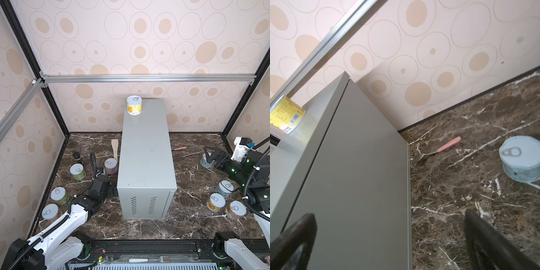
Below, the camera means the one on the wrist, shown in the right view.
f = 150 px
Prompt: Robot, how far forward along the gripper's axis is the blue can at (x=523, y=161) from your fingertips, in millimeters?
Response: The blue can at (x=523, y=161): 187mm.

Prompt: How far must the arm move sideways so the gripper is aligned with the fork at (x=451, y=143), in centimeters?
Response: Roughly 20.3cm to the right.

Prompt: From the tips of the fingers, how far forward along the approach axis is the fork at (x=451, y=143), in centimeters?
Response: About 35.7cm along the axis.

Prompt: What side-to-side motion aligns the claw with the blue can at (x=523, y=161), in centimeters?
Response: Close to 27.6cm to the right.

